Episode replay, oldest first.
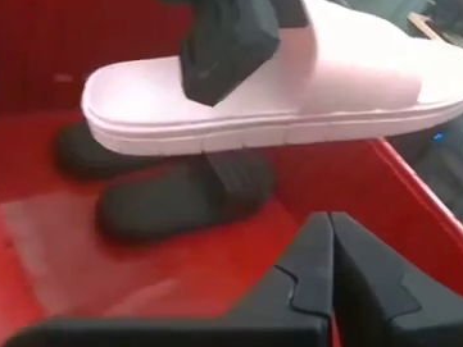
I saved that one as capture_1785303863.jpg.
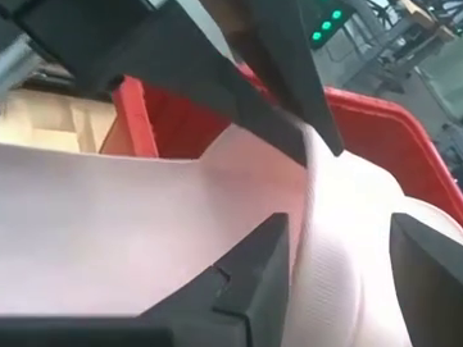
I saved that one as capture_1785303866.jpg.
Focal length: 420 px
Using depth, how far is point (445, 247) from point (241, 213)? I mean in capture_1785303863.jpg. Somewhere around 10.9 inches.
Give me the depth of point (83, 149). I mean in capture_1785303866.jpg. The depth is 20.7 inches.
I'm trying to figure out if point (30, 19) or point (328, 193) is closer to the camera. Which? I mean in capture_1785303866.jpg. Looks like point (30, 19).
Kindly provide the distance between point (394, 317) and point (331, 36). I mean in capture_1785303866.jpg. About 144.6 inches, straight-line.
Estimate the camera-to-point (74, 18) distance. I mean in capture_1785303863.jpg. 20.2 inches from the camera.
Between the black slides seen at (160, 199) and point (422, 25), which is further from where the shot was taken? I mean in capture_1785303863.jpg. Point (422, 25).
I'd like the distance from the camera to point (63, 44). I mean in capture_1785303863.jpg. Roughly 21.0 inches from the viewpoint.
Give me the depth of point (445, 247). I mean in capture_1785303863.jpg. 18.2 inches or so.
